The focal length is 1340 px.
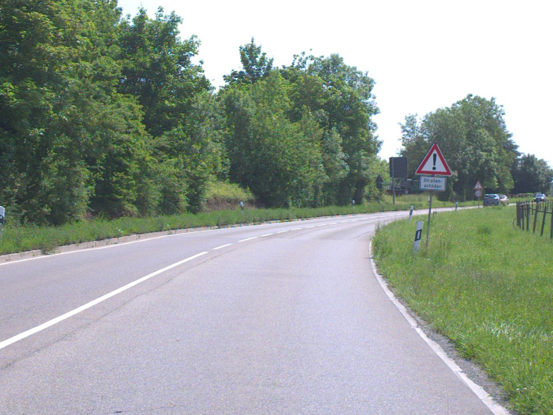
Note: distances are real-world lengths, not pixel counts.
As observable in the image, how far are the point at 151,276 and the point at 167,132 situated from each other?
1962 inches

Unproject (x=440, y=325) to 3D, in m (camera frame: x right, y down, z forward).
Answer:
(1.88, 1.34, 15.37)

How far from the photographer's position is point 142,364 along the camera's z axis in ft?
37.8

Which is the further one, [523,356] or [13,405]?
[523,356]

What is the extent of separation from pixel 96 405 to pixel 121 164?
159ft

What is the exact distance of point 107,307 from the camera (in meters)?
16.9

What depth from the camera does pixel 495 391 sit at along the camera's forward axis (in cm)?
1037

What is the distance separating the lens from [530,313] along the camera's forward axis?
55.2 ft

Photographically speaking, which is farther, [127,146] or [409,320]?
[127,146]

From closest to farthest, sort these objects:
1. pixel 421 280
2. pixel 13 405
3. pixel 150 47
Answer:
1. pixel 13 405
2. pixel 421 280
3. pixel 150 47

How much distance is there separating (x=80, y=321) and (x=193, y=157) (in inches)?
2175

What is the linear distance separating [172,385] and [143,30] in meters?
64.0

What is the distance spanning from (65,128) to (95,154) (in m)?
9.76

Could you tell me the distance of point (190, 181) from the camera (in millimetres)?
67013

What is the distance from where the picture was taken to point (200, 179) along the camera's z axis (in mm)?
71089

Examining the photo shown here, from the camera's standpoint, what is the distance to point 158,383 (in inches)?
408

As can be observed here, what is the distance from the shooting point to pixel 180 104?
73.0m

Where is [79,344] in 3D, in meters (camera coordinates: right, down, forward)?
(-1.88, 1.30, 12.74)

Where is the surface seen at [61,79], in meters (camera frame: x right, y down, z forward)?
(-7.17, -4.25, 44.61)

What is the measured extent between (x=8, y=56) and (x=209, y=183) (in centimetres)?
2848

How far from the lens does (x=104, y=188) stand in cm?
5162

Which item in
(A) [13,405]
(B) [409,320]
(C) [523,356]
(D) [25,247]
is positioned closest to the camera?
(A) [13,405]

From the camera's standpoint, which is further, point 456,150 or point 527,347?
point 456,150
